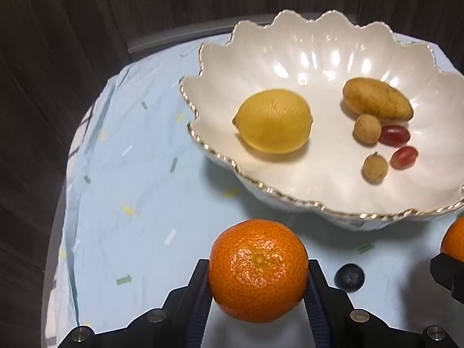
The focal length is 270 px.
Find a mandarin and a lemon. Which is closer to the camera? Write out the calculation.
Mandarin: at (259, 261), depth ≈ 10.0 cm
Lemon: at (273, 121), depth ≈ 19.1 cm
Depths: 10.0 < 19.1
Closer to the camera: mandarin
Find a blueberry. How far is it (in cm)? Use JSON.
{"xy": [349, 279], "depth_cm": 17.0}
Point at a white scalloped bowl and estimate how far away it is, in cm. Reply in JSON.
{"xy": [309, 57], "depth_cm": 27.9}
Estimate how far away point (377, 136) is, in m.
0.218
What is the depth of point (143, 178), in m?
0.229
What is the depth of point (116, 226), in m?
0.206
